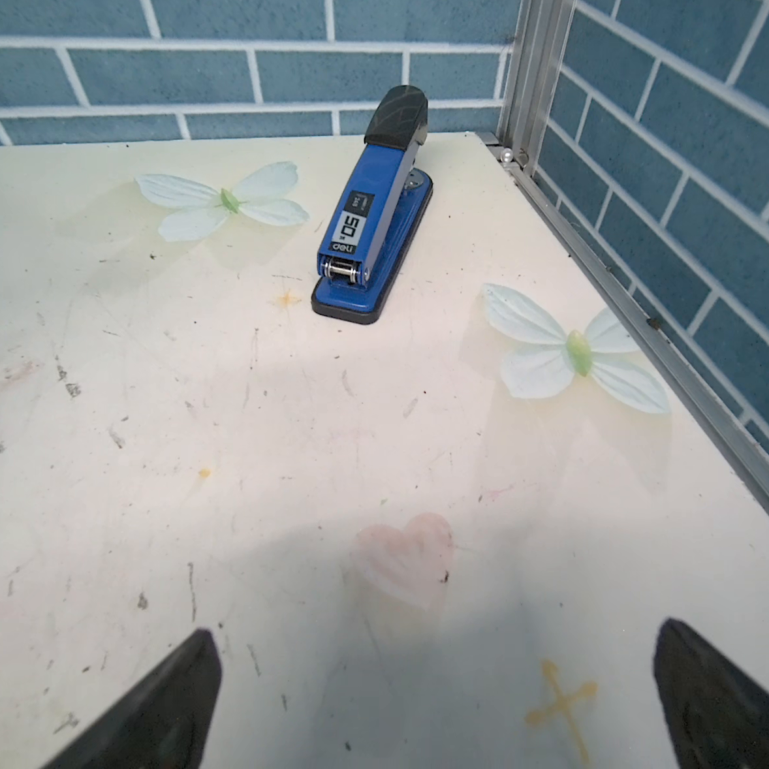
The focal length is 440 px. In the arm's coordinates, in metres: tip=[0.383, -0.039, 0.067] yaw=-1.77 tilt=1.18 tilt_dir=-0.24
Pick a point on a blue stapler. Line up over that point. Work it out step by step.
Blue stapler: pixel (384, 199)
Going straight down, the gripper lands at: (412, 698)
Error right in the picture ~ -0.021 m
Error up in the picture ~ 0.205 m
Picture right, in the arm's axes = (cos(yaw), sin(yaw)) = (cos(-1.77), sin(-1.77)) = (-0.198, -0.980)
Picture up, in the arm's axes = (-sin(yaw), cos(yaw)) = (0.980, -0.198)
Move = error right * picture right + error up * picture up = -0.021 * (-0.198, -0.980) + 0.205 * (0.980, -0.198) = (0.205, -0.020) m
Target = tip + move = (0.383, -0.039) + (0.205, -0.020) = (0.588, -0.059) m
Distance to move = sqrt(0.205**2 + (-0.020)**2) = 0.206 m
Lined up to begin with (within 0.02 m)? 0.206 >= 0.02, so no
